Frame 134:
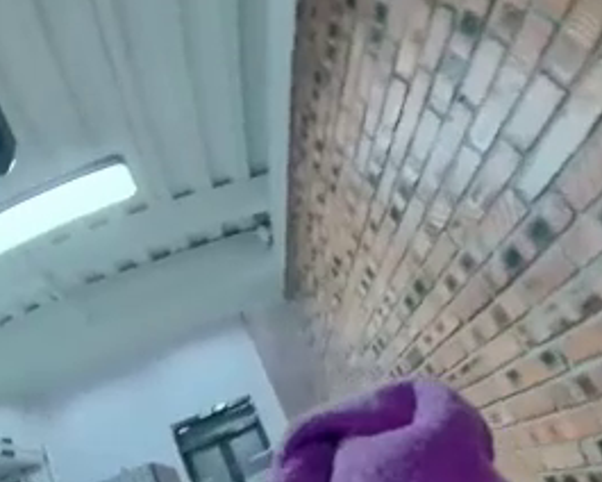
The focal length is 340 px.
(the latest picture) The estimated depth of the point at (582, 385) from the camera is 0.41 m.
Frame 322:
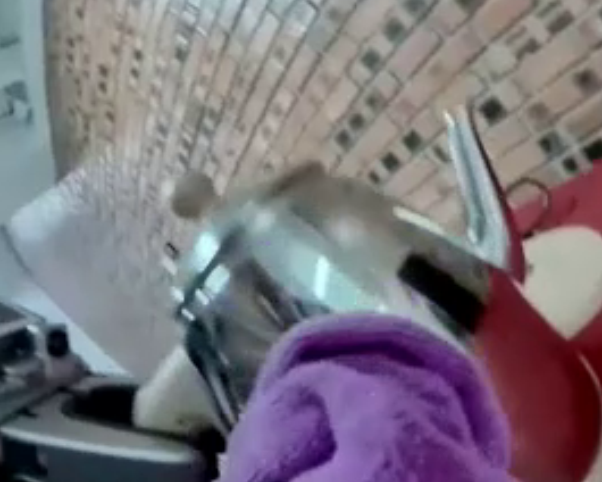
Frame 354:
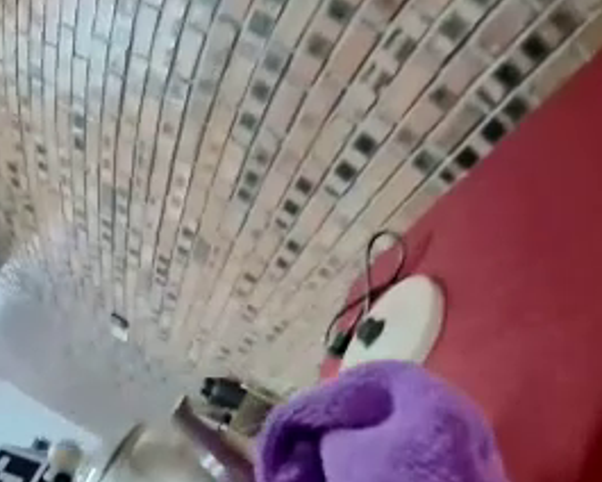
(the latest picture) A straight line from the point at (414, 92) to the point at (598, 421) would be 0.65 m long.
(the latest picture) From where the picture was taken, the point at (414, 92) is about 0.64 m away.
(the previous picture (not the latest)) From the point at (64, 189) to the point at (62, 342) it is 2.44 m.
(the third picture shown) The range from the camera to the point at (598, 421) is 0.10 m.
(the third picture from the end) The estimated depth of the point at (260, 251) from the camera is 2.34 m.
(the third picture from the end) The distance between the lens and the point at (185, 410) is 5.24 m.
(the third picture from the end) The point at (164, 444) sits 4.63 m from the camera.
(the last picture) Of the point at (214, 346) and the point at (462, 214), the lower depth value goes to the point at (462, 214).
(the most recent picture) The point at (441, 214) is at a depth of 0.45 m.
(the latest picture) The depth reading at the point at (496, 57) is 0.54 m.
